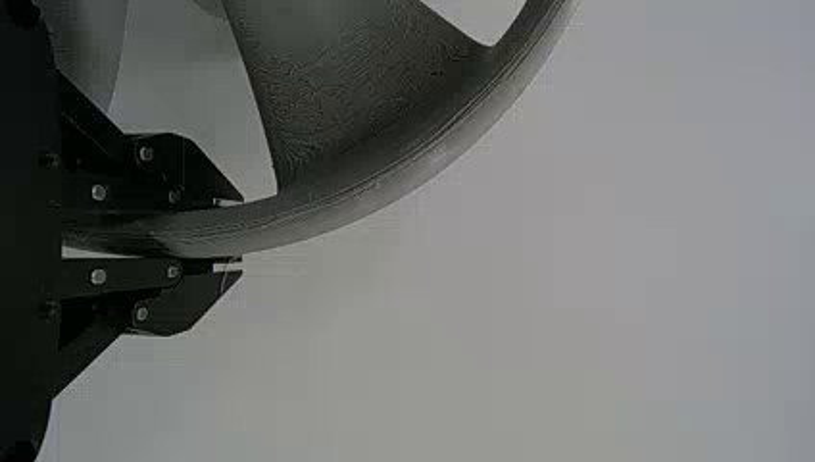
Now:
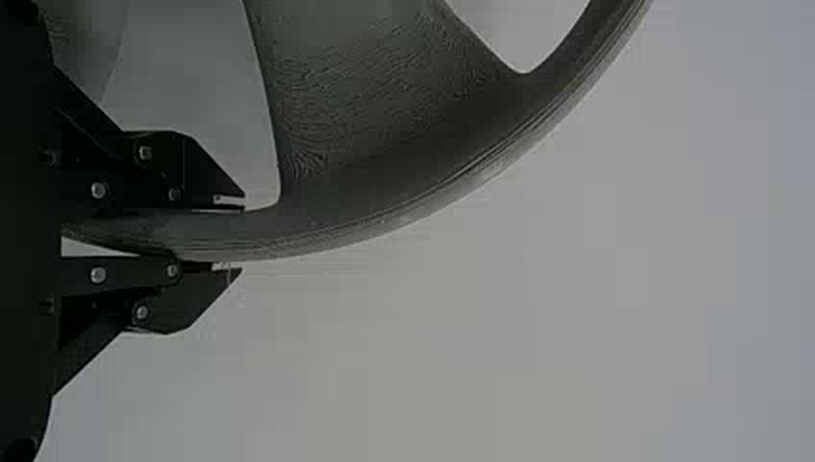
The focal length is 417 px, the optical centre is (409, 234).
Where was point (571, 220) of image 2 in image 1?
[487, 354]
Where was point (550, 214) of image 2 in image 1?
[468, 350]
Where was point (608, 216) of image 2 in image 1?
[518, 350]
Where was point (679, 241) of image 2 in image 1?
[582, 369]
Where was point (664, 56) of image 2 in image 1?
[550, 218]
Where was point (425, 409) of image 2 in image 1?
out of view
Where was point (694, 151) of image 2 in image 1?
[585, 292]
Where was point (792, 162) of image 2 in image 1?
[666, 298]
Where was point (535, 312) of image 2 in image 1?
[462, 438]
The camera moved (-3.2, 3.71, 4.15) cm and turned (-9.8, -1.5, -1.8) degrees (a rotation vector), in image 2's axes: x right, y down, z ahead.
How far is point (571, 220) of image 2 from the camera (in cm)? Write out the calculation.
Match in image 1: (487, 354)
Lens distortion: small
Without the rotation = (487, 354) rotated by (9.8, 1.5, 1.8) degrees = (493, 283)
Disparity in x = 493 − 571 = -78 px
Pixels from centre = 493 − 409 = 84 px
Depth = (focal length × move right − pixels from centre × move ahead) / disparity = (417 × (-3.2) − 84 × 4.15) / (-78) = (-1334.4 − 348.6) / (-78) = -1683 / (-78) = 21.6 cm
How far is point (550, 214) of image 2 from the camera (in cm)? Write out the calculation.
Match in image 1: (468, 350)
Lens distortion: small
Without the rotation = (468, 350) rotated by (9.8, 1.5, 1.8) degrees = (475, 278)
Disparity in x = 475 − 550 = -75 px
Pixels from centre = 475 − 409 = 66 px
Depth = (focal length × move right − pixels from centre × move ahead) / disparity = (417 × (-3.2) − 66 × 4.15) / (-75) = (-1334.4 − 273.9) / (-75) = -1608.3 / (-75) = 21.4 cm
